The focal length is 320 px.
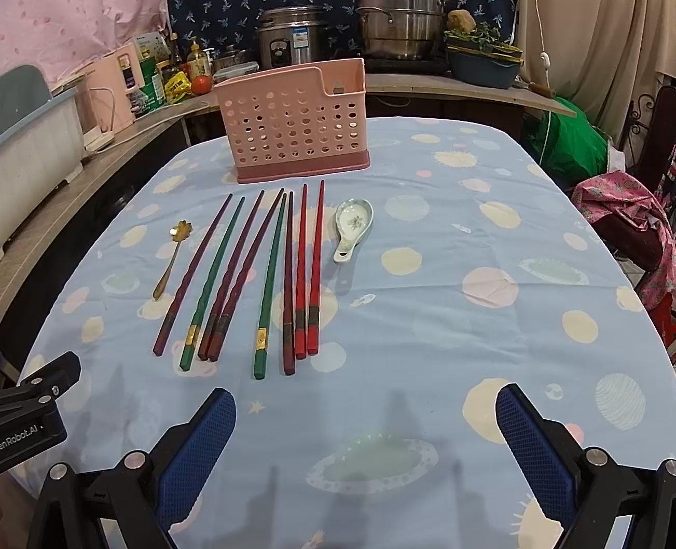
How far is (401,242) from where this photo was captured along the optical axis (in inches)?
11.52

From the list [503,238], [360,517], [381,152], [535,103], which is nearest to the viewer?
[360,517]

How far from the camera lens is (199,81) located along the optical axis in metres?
0.885

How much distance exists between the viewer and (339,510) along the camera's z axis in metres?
0.141

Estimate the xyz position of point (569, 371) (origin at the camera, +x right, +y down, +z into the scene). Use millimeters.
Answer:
(164, 67, 178)

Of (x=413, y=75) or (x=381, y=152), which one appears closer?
(x=381, y=152)

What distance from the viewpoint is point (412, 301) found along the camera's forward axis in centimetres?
24.2

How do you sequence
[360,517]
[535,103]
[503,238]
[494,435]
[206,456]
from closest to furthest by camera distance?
[206,456], [360,517], [494,435], [503,238], [535,103]

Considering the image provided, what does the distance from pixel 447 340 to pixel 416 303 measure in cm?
4.0

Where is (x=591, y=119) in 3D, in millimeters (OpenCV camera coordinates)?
(1091, -733, 974)

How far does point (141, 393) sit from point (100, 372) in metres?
0.063

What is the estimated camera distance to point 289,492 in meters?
0.152

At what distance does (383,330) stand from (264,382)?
9.1 centimetres

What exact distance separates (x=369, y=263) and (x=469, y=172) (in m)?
0.219

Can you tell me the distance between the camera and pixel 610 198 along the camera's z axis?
739 mm

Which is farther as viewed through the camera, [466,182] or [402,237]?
[466,182]

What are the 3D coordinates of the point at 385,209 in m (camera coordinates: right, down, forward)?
(0.049, -0.069, 0.331)

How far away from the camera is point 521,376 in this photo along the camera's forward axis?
18.3 centimetres

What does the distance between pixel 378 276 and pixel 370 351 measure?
0.072 m

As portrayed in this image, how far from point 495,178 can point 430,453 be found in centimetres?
34.9

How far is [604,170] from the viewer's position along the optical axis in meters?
0.786

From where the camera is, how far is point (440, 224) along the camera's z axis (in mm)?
305

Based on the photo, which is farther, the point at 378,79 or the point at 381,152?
the point at 378,79
